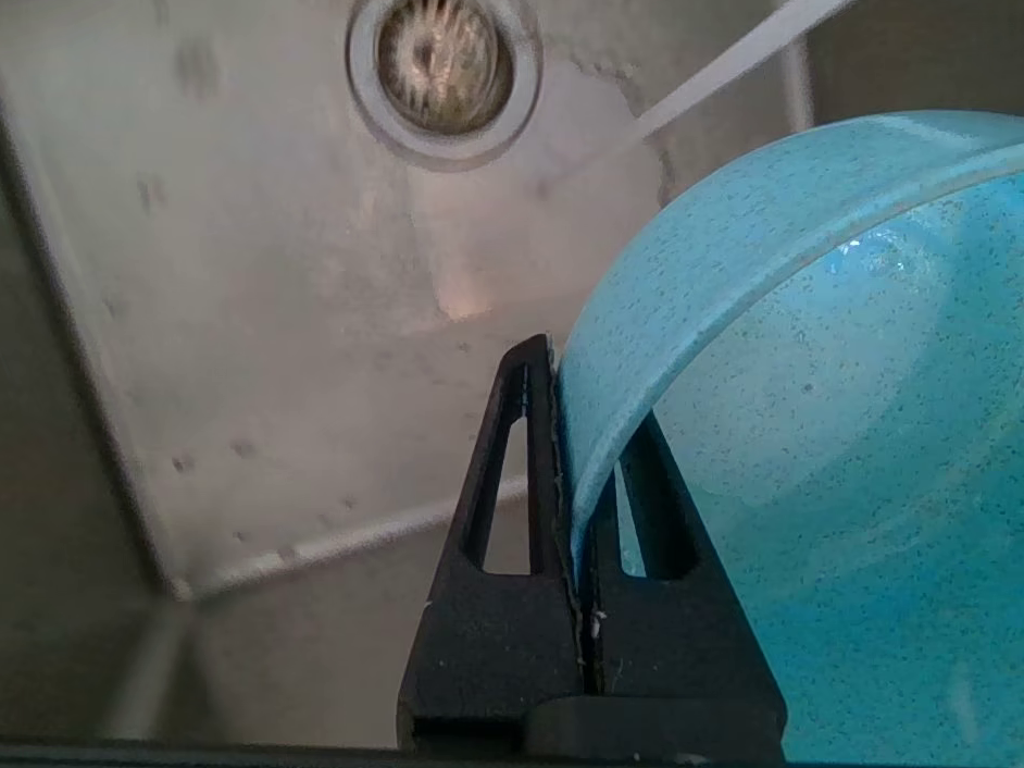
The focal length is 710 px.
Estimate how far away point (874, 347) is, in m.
0.15
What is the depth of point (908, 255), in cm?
13.8
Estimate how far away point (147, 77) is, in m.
0.35
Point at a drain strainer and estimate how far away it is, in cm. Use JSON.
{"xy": [444, 45], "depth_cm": 40.2}
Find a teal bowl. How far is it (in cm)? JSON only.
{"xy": [883, 317], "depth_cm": 14.3}
